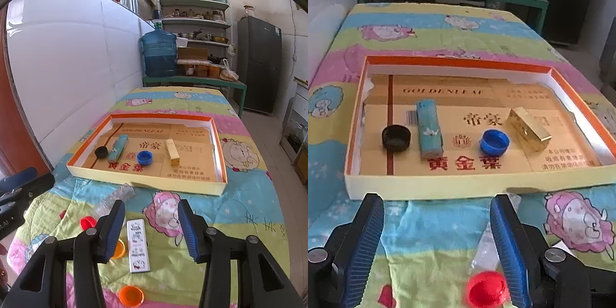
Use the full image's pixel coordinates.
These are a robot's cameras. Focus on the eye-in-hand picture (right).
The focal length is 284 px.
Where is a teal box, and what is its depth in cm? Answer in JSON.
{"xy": [429, 128], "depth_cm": 30.3}
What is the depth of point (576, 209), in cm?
24.8
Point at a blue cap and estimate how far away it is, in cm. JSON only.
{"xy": [495, 142], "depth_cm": 31.1}
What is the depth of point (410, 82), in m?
0.40
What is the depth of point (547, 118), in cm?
36.6
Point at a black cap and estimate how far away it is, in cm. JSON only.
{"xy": [396, 138], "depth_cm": 28.8}
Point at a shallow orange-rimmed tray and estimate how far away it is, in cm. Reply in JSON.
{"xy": [481, 187], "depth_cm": 24.3}
